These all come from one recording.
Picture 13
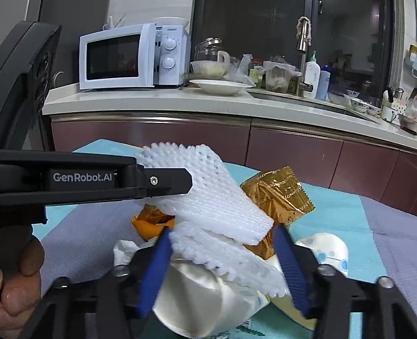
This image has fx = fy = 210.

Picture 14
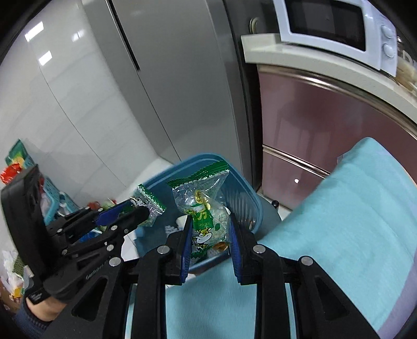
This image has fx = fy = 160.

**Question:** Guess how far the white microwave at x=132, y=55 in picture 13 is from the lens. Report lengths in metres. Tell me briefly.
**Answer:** Roughly 0.673 m from the viewpoint.

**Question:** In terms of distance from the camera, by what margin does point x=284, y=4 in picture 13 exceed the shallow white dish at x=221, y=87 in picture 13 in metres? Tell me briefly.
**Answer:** Just about 0.273 m.

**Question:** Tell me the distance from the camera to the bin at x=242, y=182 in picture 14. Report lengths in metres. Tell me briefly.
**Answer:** Close to 0.251 m.

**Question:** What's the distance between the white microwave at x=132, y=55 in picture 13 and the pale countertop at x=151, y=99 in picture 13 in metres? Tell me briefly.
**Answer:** approx 0.260 m

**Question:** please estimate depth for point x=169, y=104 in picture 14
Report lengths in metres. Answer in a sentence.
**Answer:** The depth is 0.677 m.

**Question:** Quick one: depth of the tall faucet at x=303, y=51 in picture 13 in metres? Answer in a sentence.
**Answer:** The depth is 0.749 m.

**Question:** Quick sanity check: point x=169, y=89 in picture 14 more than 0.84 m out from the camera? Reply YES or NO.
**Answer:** NO

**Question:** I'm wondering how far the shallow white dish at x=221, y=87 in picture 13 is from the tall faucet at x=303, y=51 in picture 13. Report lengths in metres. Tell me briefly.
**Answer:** About 0.440 m.

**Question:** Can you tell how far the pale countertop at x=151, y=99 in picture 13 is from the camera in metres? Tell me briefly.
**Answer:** 0.586 m.

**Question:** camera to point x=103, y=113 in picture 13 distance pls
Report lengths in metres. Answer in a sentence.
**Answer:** It's 0.609 m away.

